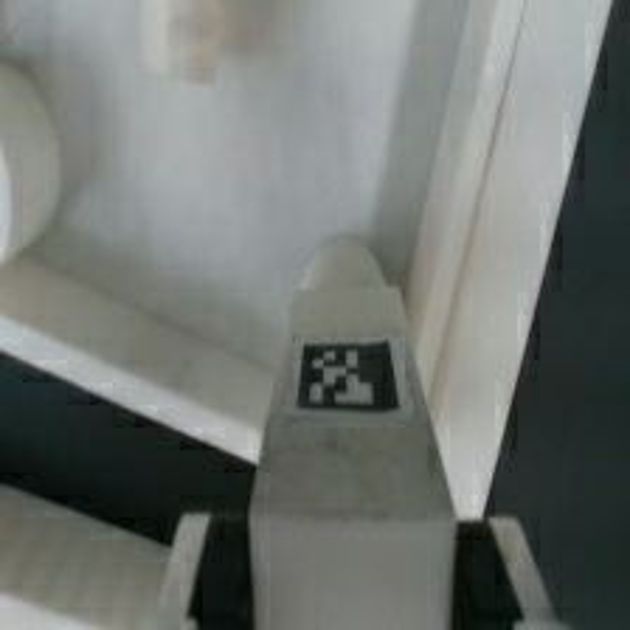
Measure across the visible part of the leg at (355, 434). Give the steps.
Real size ~ 2.8 cm
Edges: (265, 434), (431, 434)
Size in the image = 431 - 265 = 166 px
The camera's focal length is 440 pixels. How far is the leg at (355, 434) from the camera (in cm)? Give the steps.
Depth = focal length * real size / size in the image = 440 * 2.8 / 166 = 7.4 cm
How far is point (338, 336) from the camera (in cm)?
9.3
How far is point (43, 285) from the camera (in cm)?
14.9
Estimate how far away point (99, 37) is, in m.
0.138
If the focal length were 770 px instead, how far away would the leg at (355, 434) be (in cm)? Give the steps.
Depth = focal length * real size / size in the image = 770 * 2.8 / 166 = 13.0 cm
